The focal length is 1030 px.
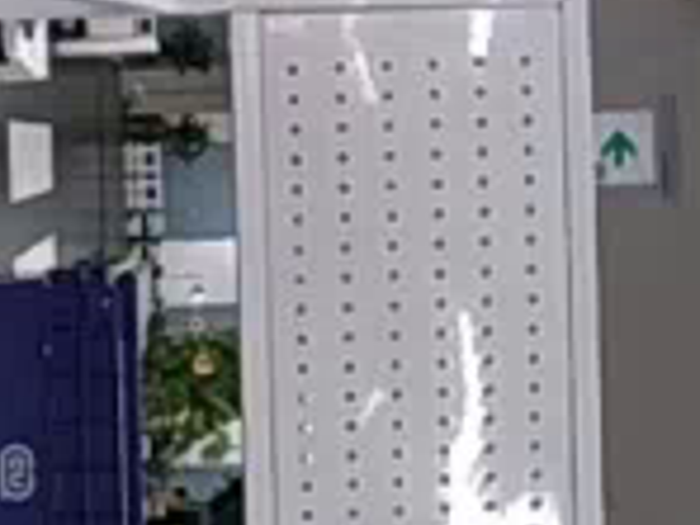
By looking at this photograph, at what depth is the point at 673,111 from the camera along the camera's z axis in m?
3.280

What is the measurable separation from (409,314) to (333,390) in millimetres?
59

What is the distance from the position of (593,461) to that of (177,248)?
10.235 m

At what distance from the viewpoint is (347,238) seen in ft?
1.889

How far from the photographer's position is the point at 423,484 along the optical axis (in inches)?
23.74

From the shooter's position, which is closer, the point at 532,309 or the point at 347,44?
the point at 347,44

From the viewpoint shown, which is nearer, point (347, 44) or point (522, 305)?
point (347, 44)

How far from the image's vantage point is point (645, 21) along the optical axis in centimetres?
322.6

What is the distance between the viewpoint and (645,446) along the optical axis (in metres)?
3.581

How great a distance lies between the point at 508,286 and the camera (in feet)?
1.960

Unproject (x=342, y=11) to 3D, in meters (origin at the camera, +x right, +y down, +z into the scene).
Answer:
(-0.005, -0.136, 0.553)

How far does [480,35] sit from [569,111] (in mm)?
65

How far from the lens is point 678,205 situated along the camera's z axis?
3288mm

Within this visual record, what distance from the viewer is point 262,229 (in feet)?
1.856

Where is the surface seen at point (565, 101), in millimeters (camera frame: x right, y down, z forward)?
(116, -90, 586)

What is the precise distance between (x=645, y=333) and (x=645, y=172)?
535mm

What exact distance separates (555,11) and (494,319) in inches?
6.80

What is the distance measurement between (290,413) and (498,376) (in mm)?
118

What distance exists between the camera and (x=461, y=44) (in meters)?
0.571

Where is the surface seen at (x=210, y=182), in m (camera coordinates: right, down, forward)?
(-1.502, -0.861, 10.868)
